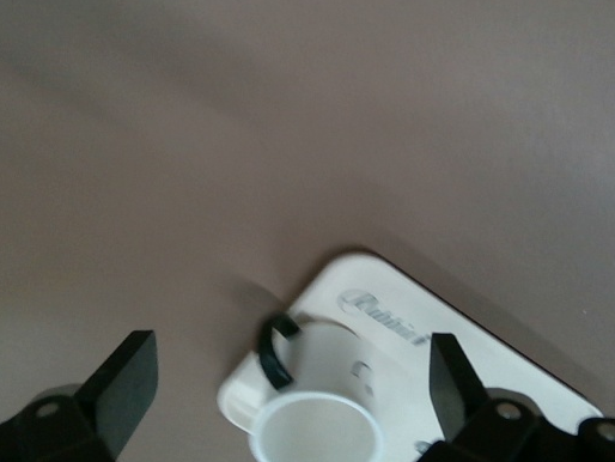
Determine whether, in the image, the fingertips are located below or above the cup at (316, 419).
above

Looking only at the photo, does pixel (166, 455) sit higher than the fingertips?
nope

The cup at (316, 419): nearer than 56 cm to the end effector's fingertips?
yep

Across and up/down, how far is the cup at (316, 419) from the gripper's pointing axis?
right 0.5 cm and down 15.5 cm

